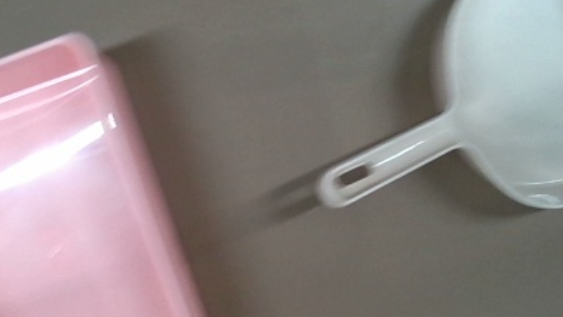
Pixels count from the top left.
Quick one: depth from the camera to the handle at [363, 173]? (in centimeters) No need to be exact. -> 51 centimeters
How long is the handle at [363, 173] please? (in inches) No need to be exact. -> 5 inches
